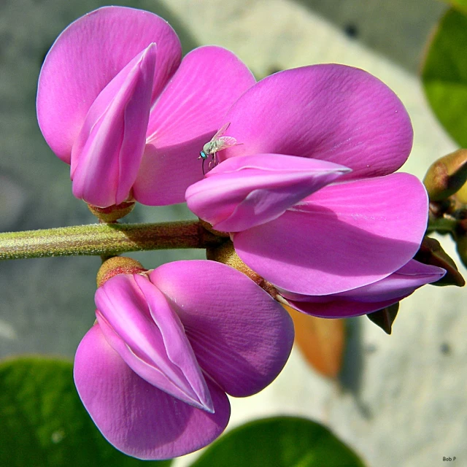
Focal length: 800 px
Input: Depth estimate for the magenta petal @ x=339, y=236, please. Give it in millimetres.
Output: I'd say 53 millimetres.
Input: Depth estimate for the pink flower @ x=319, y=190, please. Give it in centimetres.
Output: About 6 centimetres.
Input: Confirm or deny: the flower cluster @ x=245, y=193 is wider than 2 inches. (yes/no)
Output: no
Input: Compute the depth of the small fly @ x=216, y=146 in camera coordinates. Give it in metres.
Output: The camera is 0.05 metres from the small fly @ x=216, y=146.
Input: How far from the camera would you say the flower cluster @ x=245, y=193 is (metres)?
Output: Roughly 0.05 metres from the viewpoint.
